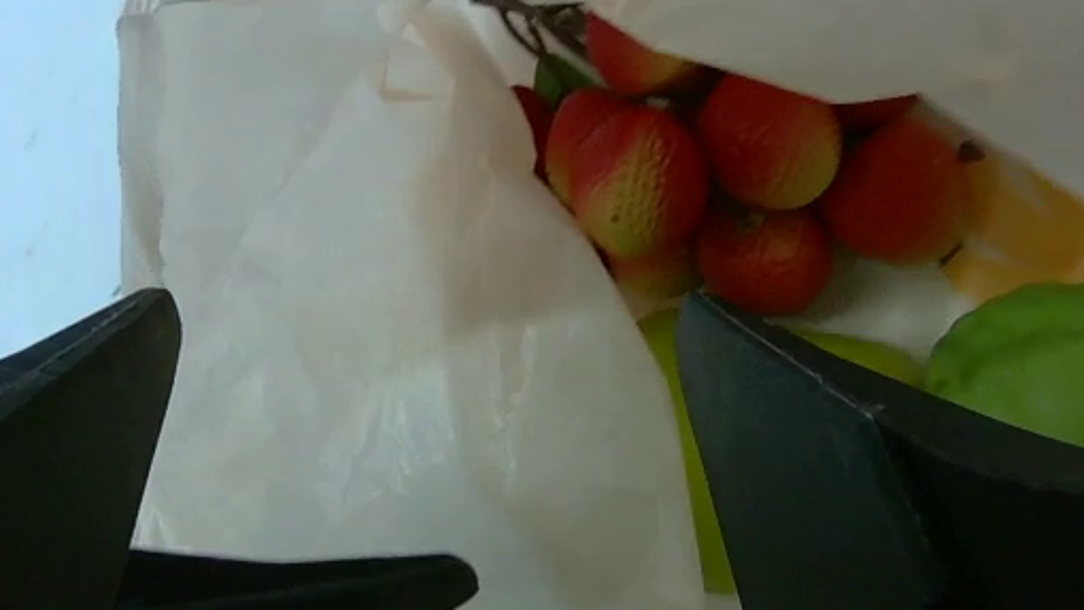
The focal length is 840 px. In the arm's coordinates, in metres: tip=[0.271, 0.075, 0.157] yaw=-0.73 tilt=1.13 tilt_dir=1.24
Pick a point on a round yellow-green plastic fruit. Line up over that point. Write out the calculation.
Round yellow-green plastic fruit: at (1027, 360)
Where the gripper would land: (747, 297)
Gap right in the picture: about 0.079 m
Gap up in the picture: about -0.012 m
Picture right, in the arm's axes = (cos(yaw), sin(yaw)) = (cos(-0.73), sin(-0.73)) = (0.745, -0.667)
Picture up, in the arm's axes = (-sin(yaw), cos(yaw)) = (0.667, 0.745)
Move = gap right * picture right + gap up * picture up = 0.079 * (0.745, -0.667) + (-0.012) * (0.667, 0.745) = (0.051, -0.062) m
New position = tip + move = (0.271, 0.075) + (0.051, -0.062) = (0.322, 0.013) m
Length of the move = sqrt(0.051^2 + (-0.062)^2) = 0.080 m
Lined up to begin with (within 0.02 m)? 0.080 >= 0.02, so no
